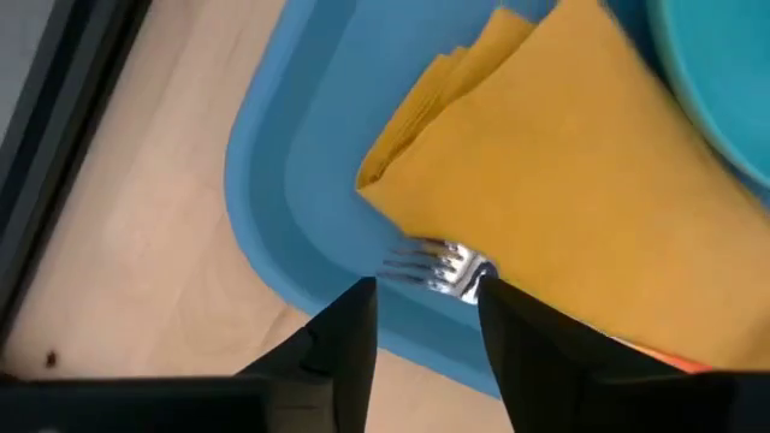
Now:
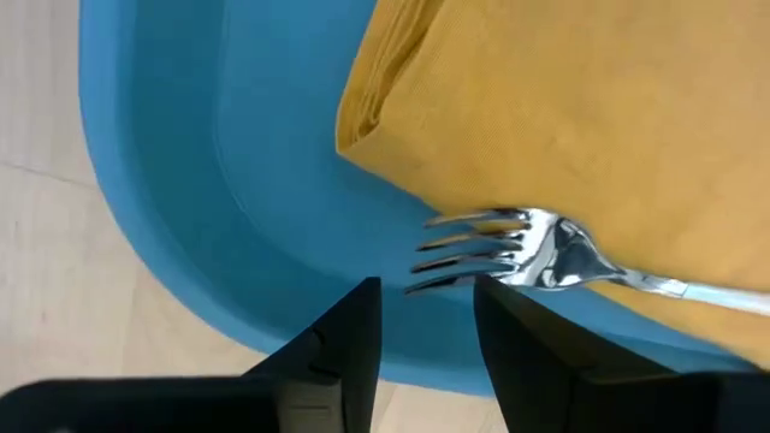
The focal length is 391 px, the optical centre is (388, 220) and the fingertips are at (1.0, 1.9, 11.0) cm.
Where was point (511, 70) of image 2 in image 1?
[459, 163]
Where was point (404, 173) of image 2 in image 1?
[390, 208]
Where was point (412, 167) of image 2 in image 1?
[395, 206]
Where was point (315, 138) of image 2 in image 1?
[344, 178]
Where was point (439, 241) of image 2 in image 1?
[404, 253]
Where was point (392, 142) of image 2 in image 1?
[387, 190]
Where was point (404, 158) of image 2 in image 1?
[392, 200]
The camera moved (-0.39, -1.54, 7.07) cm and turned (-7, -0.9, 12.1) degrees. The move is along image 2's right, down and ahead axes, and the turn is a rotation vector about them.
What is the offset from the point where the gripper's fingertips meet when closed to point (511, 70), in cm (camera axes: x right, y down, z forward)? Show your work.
Match in image 1: (459, 163)
Lens distortion: small
With the camera's turn undone = (459, 163) rotated by (7, 0.9, -12.1) degrees = (448, 98)
Parallax in x = 448 - 511 = -63 px
Pixels from centre = 448 - 388 = 60 px
Depth = (focal length * move right - pixels from centre * move ahead) / parallax = (391 * (-0.39) - 60 * 7.07) / (-63) = (-152.49 - 424.2) / (-63) = -576.69 / (-63) = 9.2 cm
Right of the camera = (x - centre x) * depth / focal length = (511 - 388) * 9.2 / 391 = 2.9 cm
Down from the camera = (y - centre y) * depth / focal length = (70 - 220) * 9.2 / 391 = -3.5 cm
Offset = (right, down, depth) - fingertips = (2.9, -3.5, 9.2) - (1.0, 1.9, 11.0) = (1.9, -5.4, -1.8) cm
Is that point where the fingertips would close? no
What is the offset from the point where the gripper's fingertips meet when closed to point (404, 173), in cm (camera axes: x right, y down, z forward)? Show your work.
Match in image 1: (390, 208)
Lens distortion: small
With the camera's turn undone = (390, 208) rotated by (7, 0.9, -12.1) degrees = (389, 159)
Parallax in x = 389 - 404 = -15 px
Pixels from centre = 389 - 388 = 1 px
Depth = (focal length * move right - pixels from centre * move ahead) / parallax = (391 * (-0.39) - 1 * 7.07) / (-15) = (-152.49 - 7.07) / (-15) = -159.56 / (-15) = 10.6 cm
Right of the camera = (x - centre x) * depth / focal length = (404 - 388) * 10.6 / 391 = 0.4 cm
Down from the camera = (y - centre y) * depth / focal length = (173 - 220) * 10.6 / 391 = -1.3 cm
Offset = (right, down, depth) - fingertips = (0.4, -1.3, 10.6) - (1.0, 1.9, 11.0) = (-0.6, -3.2, -0.4) cm
Is that point where the fingertips would close? no
